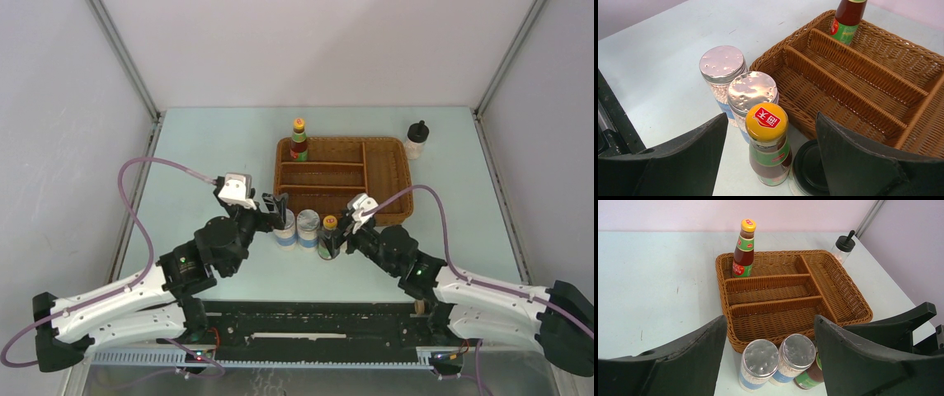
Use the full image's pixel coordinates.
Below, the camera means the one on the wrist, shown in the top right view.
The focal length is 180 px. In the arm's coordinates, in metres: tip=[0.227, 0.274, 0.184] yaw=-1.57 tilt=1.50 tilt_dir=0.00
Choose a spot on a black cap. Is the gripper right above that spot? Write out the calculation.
Black cap: at (810, 167)
Where the gripper would land: (770, 118)
Error right in the picture ≈ 0.039 m
Error up in the picture ≈ -0.025 m
Picture right, in the arm's axes = (cos(yaw), sin(yaw)) = (cos(-1.57), sin(-1.57)) = (0.001, -1.000)
Picture up, in the arm's axes = (-sin(yaw), cos(yaw)) = (1.000, 0.001)
Move = error right × picture right + error up × picture up = 0.039 × (0.001, -1.000) + (-0.025) × (1.000, 0.001) = (-0.025, -0.039) m
New position = tip + move = (0.227, 0.274) + (-0.025, -0.039) = (0.202, 0.235) m
Distance to move = √((-0.025)² + (-0.039)²) = 0.046 m
Lined up (within 0.02 m)? 0.046 ≥ 0.02, so no
